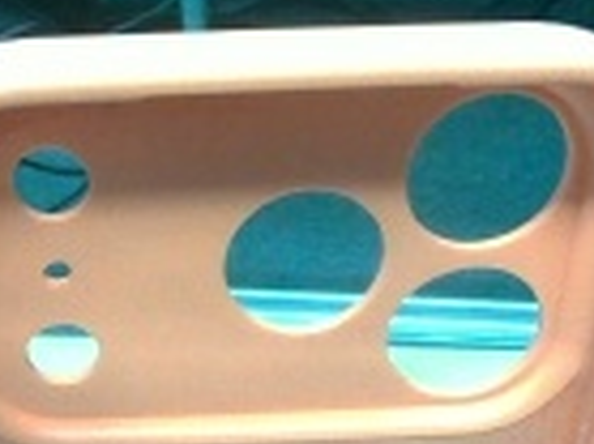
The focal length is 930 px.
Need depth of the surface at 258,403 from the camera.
Roughly 3.9 inches.
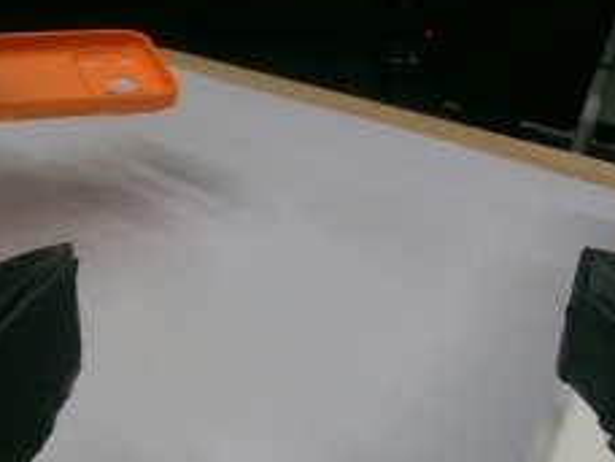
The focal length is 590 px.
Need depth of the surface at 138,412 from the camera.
Roughly 8.8 inches.
